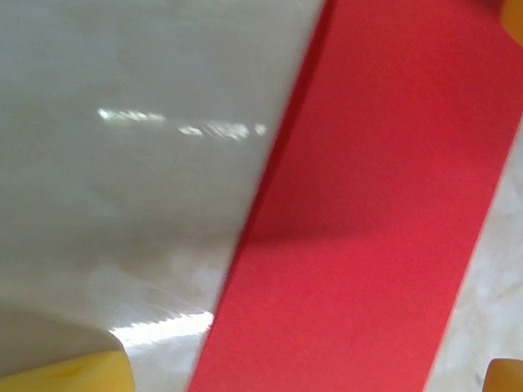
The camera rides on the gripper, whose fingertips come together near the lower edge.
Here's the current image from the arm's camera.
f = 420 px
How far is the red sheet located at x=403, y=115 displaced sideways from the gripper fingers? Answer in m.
It comes to 0.027 metres to the right.
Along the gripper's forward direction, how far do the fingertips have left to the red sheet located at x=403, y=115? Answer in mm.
Roughly 55 millimetres ahead of the tips.
